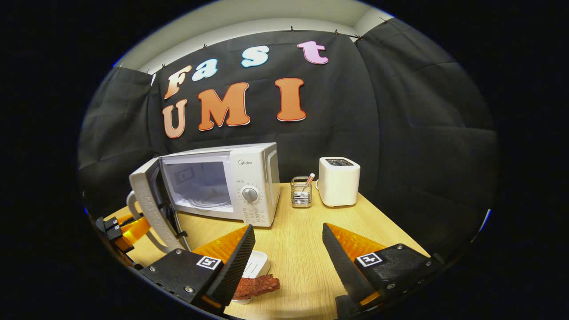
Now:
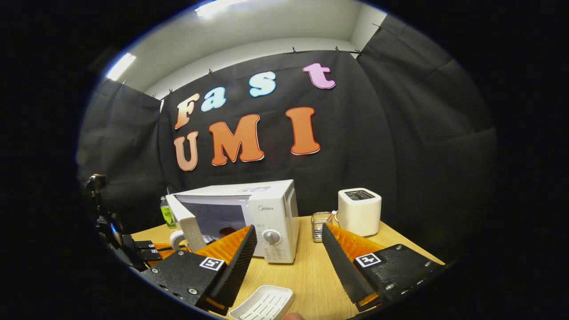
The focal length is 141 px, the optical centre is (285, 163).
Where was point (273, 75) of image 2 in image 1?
[266, 49]
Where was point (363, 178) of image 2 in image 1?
[346, 149]
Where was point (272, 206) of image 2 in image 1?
[251, 161]
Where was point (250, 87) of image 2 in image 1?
[243, 58]
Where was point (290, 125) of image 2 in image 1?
[278, 93]
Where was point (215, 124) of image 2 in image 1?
[204, 91]
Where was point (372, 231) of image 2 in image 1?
[350, 201]
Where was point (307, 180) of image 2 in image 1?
[290, 146]
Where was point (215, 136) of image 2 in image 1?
[203, 103]
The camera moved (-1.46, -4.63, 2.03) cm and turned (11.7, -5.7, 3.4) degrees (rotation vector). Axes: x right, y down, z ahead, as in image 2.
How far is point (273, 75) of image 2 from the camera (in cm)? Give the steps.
Match in image 1: (266, 49)
Lens distortion: too large to triangulate
Estimated depth ≈ 76.7 cm
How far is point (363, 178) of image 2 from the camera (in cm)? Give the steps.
Match in image 1: (346, 149)
Lens distortion: too large to triangulate
Estimated depth ≈ 68.8 cm
